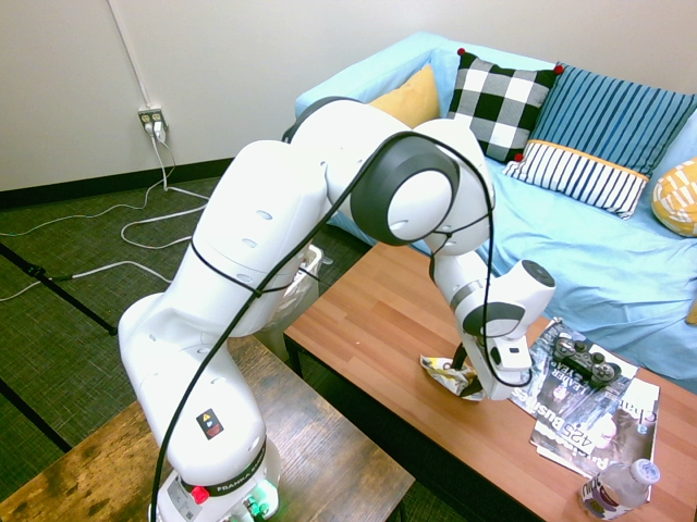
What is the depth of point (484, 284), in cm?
69.9
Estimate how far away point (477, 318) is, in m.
0.680
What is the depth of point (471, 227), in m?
0.501
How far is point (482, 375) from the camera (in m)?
0.819
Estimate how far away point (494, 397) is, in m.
0.779
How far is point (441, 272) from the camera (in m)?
0.752
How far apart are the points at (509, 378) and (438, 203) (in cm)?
51.6
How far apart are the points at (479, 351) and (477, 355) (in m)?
0.010
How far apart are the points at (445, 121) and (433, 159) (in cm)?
13.4
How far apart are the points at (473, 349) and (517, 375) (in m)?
0.112
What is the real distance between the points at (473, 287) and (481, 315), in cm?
5.0
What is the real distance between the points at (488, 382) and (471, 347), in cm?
8.6
